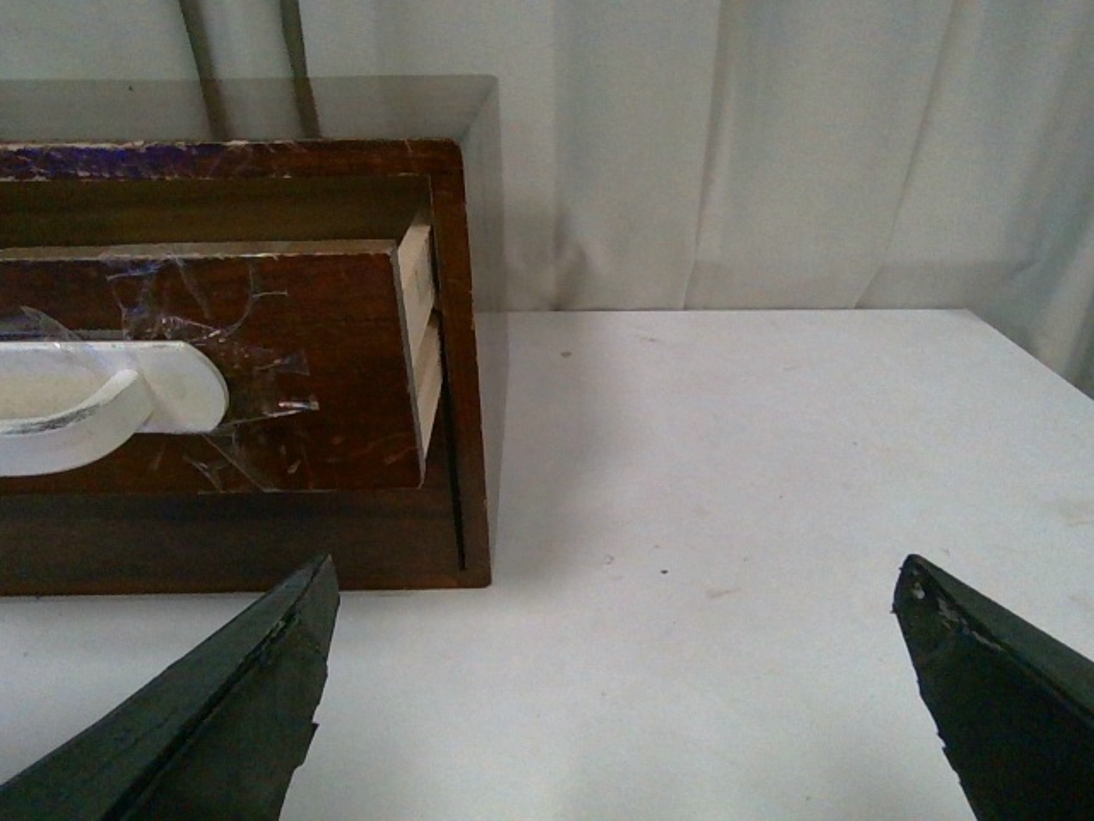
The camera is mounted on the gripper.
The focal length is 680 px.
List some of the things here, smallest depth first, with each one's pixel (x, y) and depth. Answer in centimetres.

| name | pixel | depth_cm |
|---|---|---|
| brown wooden drawer box | [335, 255] | 18.1 |
| white curtain | [658, 153] | 54.9 |

